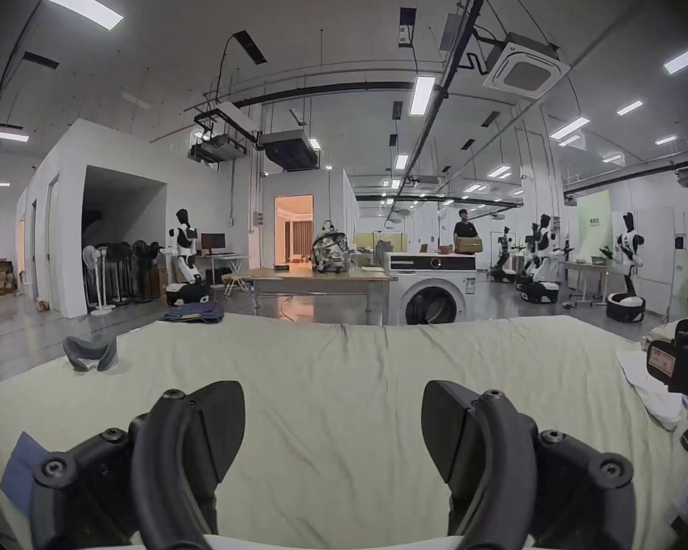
- range to the point at (368, 466): 29 centimetres
- the point at (267, 444) distance to camera: 32 centimetres
- the point at (502, 95) observed depth: 445 centimetres
- distance camera to the point at (529, 168): 498 centimetres
- the point at (290, 222) depth value: 702 centimetres
- the point at (267, 444) ↔ the point at (502, 95) distance: 802 centimetres
